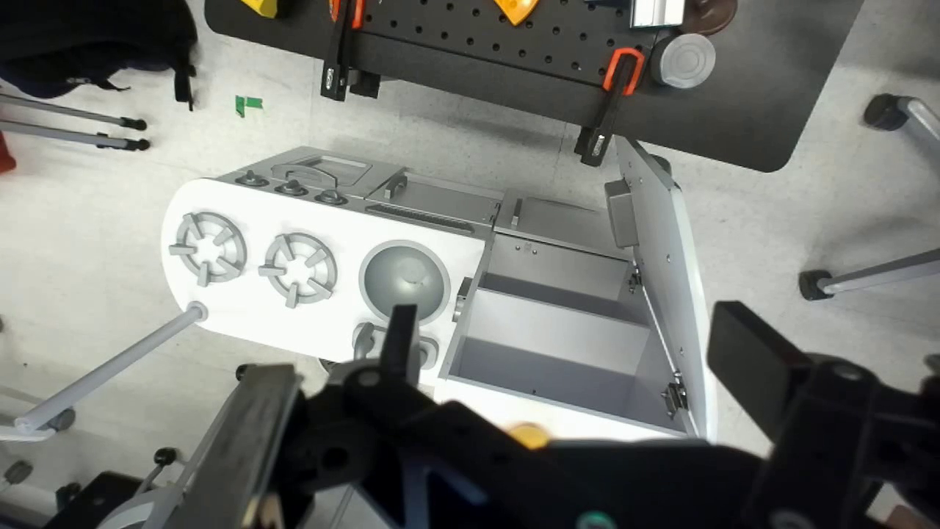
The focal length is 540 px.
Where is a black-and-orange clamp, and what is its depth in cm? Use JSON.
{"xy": [621, 79], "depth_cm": 49.0}
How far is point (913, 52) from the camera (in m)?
1.093
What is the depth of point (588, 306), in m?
0.991
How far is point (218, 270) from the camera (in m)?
0.995
